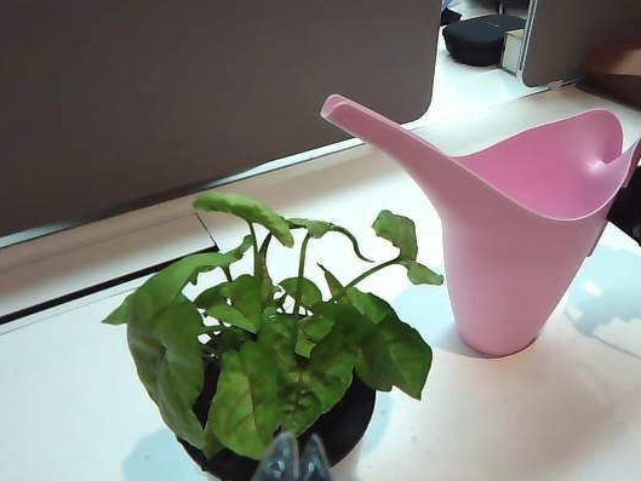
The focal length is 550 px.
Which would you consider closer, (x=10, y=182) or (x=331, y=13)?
(x=10, y=182)

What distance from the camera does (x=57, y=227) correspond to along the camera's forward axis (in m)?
0.745

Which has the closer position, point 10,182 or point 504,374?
point 504,374

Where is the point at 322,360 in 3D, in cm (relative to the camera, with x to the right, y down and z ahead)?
(0.1, 6.4, 29.5)

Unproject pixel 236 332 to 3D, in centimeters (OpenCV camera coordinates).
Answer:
(-4.6, 5.1, 30.6)

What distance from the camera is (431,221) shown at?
727mm

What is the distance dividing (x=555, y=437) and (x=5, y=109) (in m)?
0.644

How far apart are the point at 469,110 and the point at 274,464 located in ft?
3.191

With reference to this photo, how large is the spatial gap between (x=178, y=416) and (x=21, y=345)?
0.424 meters

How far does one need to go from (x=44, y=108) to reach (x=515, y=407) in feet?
1.923

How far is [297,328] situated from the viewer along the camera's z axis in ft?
0.987

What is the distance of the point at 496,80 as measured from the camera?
107.9cm

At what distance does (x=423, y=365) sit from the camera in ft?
0.980

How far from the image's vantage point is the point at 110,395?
20.96 inches

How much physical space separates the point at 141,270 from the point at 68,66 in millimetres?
240

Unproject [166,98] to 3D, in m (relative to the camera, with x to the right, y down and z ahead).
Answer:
(-0.188, -0.174, 0.688)

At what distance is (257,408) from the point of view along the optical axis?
26.4cm

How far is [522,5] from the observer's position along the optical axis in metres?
1.462

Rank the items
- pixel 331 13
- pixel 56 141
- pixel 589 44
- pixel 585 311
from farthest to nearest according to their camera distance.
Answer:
pixel 589 44, pixel 331 13, pixel 56 141, pixel 585 311

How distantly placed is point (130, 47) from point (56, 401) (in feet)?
1.255

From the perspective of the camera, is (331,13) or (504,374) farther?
(331,13)

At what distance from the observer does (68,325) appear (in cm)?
60.7

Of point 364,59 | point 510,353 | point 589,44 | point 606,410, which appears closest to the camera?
point 606,410
